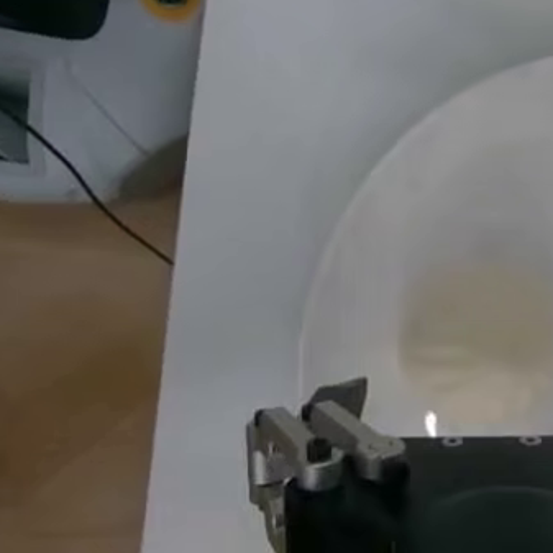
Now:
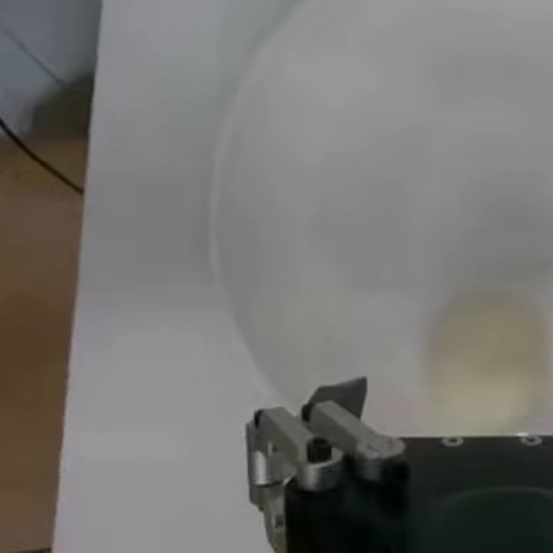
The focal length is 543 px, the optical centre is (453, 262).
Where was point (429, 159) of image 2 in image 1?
[535, 299]
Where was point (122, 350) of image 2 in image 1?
[199, 514]
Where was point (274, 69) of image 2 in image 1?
[369, 211]
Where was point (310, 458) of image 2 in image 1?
on the gripper
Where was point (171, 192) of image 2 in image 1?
[255, 343]
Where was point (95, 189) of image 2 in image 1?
[177, 341]
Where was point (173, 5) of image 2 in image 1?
[262, 142]
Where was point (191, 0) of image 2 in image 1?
[280, 135]
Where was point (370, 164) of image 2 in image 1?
[469, 307]
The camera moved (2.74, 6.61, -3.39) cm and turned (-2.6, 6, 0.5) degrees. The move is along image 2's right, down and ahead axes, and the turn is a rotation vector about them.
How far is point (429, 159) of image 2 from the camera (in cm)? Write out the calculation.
Match in image 1: (535, 299)
Lens distortion: small
Corrected for the turn = (535, 299) rotated by (2.6, -6, -0.5) degrees = (478, 274)
Parallax in y = 274 - 159 = 115 px
Pixels from centre = 274 - 262 = 12 px
Depth = (focal length · move down - pixels from centre · move ahead) / parallax = (543 · 6.61 - 12 · (-3.39)) / 115 = (3589.23 - (-40.68)) / 115 = 3629.91 / 115 = 31.6 cm
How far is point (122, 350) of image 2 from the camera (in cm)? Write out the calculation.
Match in image 1: (199, 514)
Lens distortion: small
Corrected for the turn = (199, 514) rotated by (2.6, -6, -0.5) degrees = (134, 500)
Parallax in y = 500 - 350 = 150 px
Pixels from centre = 500 - 262 = 238 px
Depth = (focal length · move down - pixels from centre · move ahead) / parallax = (543 · 6.61 - 238 · (-3.39)) / 150 = (3589.23 - (-806.82)) / 150 = 4396.05 / 150 = 29.3 cm
